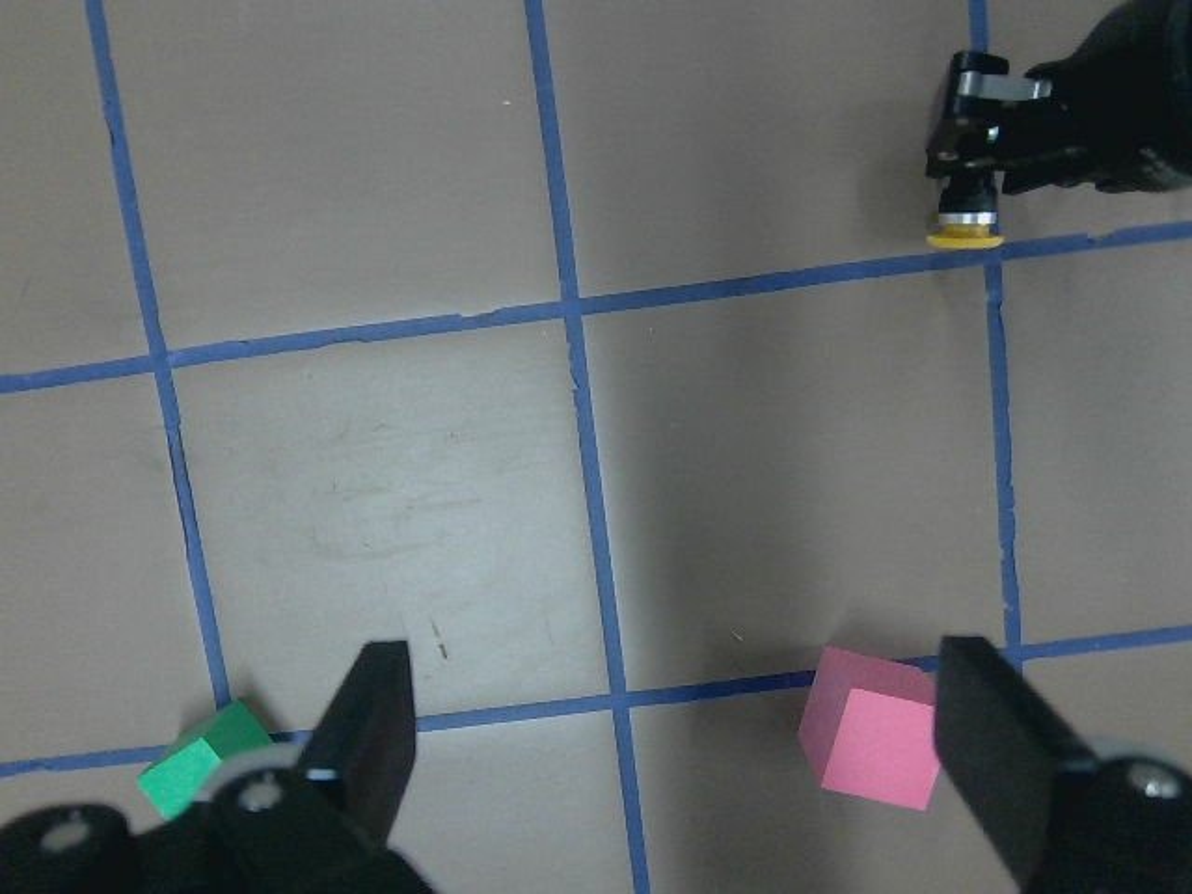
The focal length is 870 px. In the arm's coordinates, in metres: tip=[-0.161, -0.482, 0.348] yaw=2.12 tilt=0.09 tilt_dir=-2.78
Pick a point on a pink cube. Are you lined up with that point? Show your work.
Pink cube: at (870, 706)
Spot straight below the gripper: (635, 441)
Offset right in the picture ≈ 0.121 m
Offset up in the picture ≈ -0.139 m
Picture right, in the arm's axes = (cos(yaw), sin(yaw)) = (cos(2.12), sin(2.12)) = (-0.522, 0.853)
Picture up, in the arm's axes = (-sin(yaw), cos(yaw)) = (-0.853, -0.522)
Move = offset right × picture right + offset up × picture up = 0.121 × (-0.522, 0.853) + (-0.139) × (-0.853, -0.522) = (0.055, 0.176) m
New position = tip + move = (-0.161, -0.482) + (0.055, 0.176) = (-0.106, -0.306) m
Distance to move = √(0.055² + 0.176²) = 0.184 m
Lined up (within 0.02 m)? 0.184 ≥ 0.02, so no
